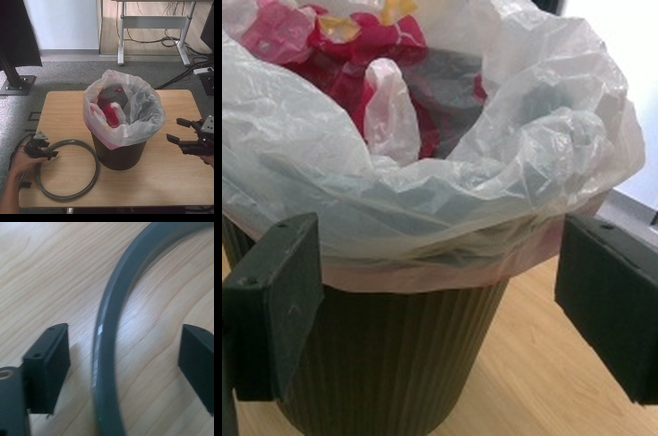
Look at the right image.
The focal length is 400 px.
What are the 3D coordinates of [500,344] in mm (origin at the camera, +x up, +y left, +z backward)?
(-135, -64, -428)

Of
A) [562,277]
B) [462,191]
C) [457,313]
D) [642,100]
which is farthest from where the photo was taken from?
[642,100]

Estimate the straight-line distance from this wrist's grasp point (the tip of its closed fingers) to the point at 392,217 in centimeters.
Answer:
2.9

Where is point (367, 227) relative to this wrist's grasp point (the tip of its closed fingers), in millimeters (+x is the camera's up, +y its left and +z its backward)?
(3, 25, -28)

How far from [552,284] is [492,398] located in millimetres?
189

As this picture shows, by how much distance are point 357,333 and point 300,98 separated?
132mm

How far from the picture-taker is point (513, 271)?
0.713 feet

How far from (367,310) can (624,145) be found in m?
0.163

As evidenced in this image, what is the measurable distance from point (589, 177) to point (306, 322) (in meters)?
0.147

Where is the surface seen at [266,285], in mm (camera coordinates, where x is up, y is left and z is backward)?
(-12, 30, -65)

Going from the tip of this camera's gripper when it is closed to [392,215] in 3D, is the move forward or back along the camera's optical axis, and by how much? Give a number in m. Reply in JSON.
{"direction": "forward", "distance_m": 0.024}

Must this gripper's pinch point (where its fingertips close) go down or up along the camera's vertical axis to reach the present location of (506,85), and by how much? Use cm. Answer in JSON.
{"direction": "up", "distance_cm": 8.8}

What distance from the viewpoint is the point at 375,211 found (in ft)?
0.448

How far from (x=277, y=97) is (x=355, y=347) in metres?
0.148

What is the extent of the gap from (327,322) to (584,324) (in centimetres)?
15.7

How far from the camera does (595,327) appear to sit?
0.091 m

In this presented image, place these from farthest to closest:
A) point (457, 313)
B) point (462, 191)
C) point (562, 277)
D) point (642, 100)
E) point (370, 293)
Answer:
point (642, 100) → point (457, 313) → point (370, 293) → point (462, 191) → point (562, 277)

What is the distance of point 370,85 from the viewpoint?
0.266 metres

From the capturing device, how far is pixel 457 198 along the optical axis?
0.436 feet

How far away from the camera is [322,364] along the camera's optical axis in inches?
9.54

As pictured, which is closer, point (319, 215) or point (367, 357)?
point (319, 215)

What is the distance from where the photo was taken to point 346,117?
14.3cm

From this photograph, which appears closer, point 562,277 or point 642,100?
point 562,277

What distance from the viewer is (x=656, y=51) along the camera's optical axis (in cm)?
156.4

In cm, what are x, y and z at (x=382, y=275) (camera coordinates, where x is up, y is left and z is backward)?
(-2.6, 2.6, -17.6)

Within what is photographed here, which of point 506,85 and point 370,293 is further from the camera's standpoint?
point 506,85

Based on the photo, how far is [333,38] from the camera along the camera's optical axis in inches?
11.68
